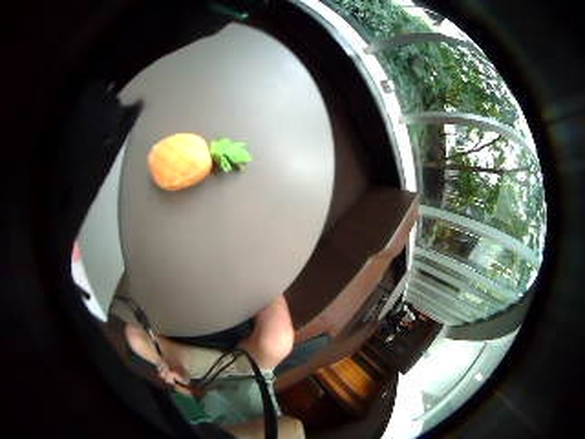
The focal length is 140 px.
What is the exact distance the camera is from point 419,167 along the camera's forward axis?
3.485ft

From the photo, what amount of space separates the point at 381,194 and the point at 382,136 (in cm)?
53.0

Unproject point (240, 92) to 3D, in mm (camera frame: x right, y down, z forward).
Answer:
(-117, -247, 214)

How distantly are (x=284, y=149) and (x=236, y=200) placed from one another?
0.16 meters

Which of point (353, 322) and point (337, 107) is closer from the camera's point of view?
point (337, 107)

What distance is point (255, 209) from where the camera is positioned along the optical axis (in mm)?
302

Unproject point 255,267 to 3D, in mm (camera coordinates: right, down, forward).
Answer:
(-110, 147, 336)

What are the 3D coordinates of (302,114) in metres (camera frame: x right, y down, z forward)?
(0.014, -0.242, 0.298)

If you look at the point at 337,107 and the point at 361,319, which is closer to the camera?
the point at 337,107

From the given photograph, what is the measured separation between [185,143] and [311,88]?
0.33 m

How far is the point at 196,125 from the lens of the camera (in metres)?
0.20

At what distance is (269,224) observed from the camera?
1.080 feet

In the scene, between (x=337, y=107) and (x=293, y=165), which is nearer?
(x=293, y=165)

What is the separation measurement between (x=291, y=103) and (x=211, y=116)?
185mm

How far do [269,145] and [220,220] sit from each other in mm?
193

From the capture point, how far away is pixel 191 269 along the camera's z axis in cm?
25.0

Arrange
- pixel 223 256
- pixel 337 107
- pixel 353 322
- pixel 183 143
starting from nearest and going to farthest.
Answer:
1. pixel 183 143
2. pixel 223 256
3. pixel 337 107
4. pixel 353 322

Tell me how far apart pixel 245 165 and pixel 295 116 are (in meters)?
0.17

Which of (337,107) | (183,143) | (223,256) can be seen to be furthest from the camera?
(337,107)

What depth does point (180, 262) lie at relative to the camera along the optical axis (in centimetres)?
23.5

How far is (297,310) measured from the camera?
70.7 cm

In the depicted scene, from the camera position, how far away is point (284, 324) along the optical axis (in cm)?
36.0

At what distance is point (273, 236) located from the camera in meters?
0.34
